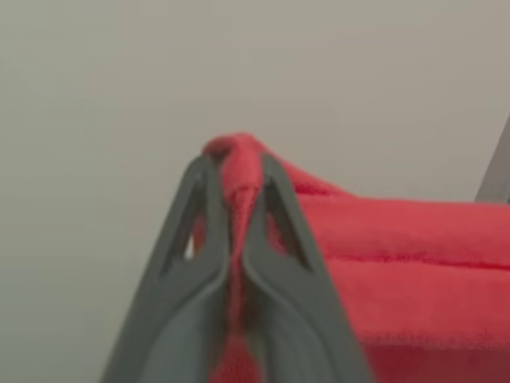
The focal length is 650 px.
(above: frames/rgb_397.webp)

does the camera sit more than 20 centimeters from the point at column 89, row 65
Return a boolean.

True

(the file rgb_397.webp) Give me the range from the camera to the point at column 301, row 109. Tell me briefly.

Looks like 41.3 centimeters.

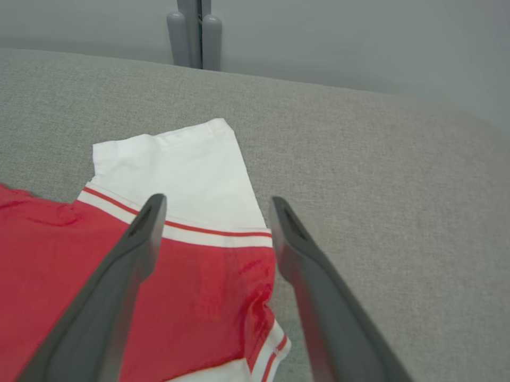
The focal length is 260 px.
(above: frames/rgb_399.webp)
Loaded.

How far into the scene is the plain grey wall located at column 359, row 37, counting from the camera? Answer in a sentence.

The depth is 49.6 centimeters.

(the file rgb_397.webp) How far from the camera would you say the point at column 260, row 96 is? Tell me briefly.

Looks like 40.7 centimeters.

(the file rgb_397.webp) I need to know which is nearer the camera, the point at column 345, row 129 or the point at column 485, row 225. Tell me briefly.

The point at column 485, row 225, I think.

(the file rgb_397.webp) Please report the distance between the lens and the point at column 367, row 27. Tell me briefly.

Around 39.1 centimeters.

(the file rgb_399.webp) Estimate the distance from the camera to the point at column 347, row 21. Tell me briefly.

47.0 centimeters from the camera.

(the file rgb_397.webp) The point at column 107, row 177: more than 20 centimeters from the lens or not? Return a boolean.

True

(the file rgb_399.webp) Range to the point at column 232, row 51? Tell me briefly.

Looks like 54.4 centimeters.

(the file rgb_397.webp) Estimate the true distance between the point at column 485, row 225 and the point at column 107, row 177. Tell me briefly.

Looks like 32.7 centimeters.

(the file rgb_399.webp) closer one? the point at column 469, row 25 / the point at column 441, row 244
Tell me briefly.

The point at column 441, row 244.

